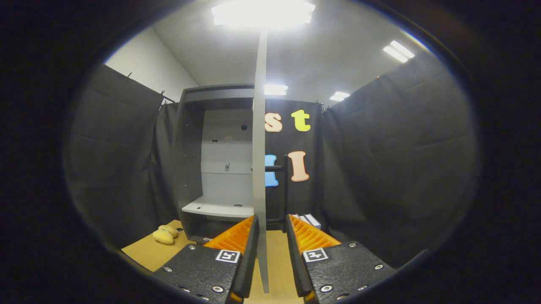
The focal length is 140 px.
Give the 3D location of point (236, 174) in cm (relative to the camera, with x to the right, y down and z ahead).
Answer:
(-21.5, 11.1, 75.9)

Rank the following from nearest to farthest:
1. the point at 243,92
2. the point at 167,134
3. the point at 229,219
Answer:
the point at 243,92, the point at 229,219, the point at 167,134

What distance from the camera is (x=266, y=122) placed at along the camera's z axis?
4.391 ft

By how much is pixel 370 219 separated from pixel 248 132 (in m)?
1.068

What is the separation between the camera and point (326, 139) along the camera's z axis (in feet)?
4.149

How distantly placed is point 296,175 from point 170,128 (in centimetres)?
132.1

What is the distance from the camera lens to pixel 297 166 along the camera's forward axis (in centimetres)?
125.4

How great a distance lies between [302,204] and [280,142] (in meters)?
0.698

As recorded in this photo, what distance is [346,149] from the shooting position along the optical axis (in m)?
1.026

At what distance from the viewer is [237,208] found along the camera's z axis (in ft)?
1.883

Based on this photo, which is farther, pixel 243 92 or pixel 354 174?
pixel 354 174

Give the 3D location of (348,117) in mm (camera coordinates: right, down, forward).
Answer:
(627, -388, 997)

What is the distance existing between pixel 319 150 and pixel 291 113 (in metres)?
0.524

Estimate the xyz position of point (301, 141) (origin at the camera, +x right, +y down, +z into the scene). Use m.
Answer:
(0.270, -0.176, 1.315)

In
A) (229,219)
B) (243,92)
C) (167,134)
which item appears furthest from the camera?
(167,134)

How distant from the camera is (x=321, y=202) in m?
1.193

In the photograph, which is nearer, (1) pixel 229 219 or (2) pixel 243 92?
(2) pixel 243 92

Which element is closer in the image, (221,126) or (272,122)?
(221,126)

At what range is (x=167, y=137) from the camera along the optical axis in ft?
3.285

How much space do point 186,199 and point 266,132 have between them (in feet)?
3.287

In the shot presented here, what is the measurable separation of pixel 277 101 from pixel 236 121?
781 millimetres

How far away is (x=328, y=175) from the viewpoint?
3.749 feet

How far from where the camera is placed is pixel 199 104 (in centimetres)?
57.9
